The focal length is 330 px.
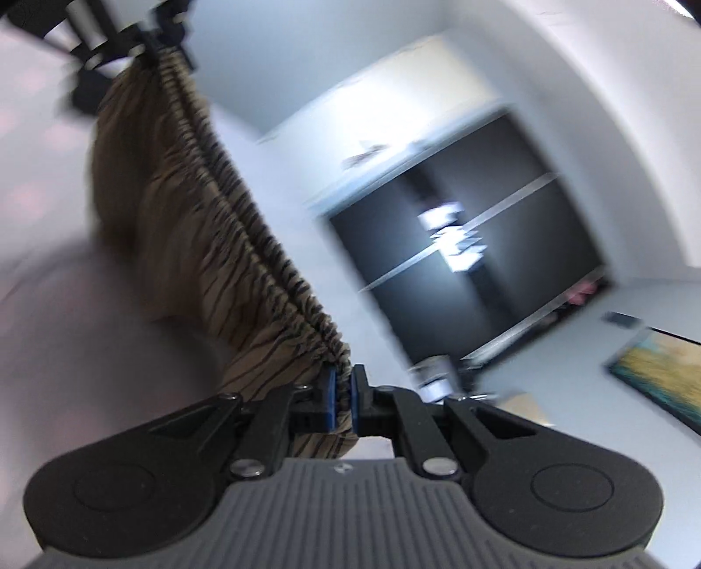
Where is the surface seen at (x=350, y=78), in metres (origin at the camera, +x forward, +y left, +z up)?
(2.462, -0.039, 1.928)

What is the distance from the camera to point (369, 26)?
6.255 ft

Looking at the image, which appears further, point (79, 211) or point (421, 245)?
point (421, 245)

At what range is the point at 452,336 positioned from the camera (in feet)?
8.092

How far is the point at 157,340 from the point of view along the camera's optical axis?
42.7cm

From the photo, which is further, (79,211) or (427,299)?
(427,299)

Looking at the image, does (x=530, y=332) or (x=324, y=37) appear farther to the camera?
(x=530, y=332)

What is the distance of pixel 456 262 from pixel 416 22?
2143mm

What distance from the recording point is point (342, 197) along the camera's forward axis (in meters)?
2.592

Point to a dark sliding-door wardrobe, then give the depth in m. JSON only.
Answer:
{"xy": [464, 244], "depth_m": 2.427}

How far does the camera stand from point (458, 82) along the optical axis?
7.464 ft

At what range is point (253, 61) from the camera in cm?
178.6

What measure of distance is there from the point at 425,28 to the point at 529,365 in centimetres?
295.0

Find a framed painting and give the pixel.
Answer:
[661, 376]

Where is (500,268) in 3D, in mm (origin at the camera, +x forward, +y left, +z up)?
(2358, -1205, 206)

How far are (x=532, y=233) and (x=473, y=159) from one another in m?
0.760

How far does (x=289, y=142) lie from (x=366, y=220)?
1.007 meters

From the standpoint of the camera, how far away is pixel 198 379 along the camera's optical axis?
0.457 metres

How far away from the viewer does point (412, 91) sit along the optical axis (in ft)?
7.788
